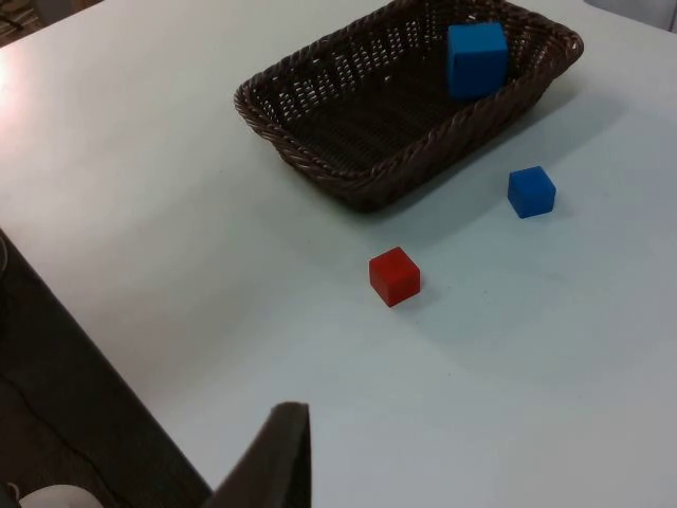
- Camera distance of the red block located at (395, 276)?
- Roughly 48.4 cm from the viewpoint.
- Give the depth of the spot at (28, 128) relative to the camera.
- Close to 71.1 cm.
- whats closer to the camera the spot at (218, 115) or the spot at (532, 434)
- Looks like the spot at (532, 434).
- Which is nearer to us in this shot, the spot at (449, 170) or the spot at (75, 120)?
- The spot at (449, 170), by the look of it.
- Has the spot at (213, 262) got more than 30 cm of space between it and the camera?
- Yes
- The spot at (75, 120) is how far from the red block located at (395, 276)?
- roughly 43.8 cm
